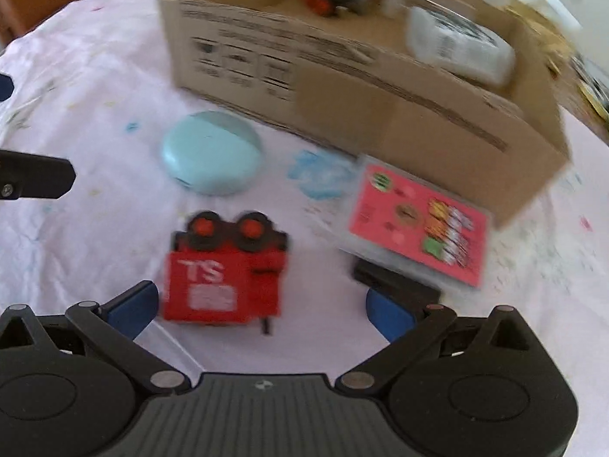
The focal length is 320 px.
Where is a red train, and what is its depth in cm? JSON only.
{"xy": [227, 274], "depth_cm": 12.7}
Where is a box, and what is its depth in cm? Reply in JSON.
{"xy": [361, 88], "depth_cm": 14.6}
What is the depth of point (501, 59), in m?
0.185
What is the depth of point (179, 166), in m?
0.168
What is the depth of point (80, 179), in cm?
18.2
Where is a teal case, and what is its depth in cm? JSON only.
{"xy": [212, 159], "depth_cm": 16.5}
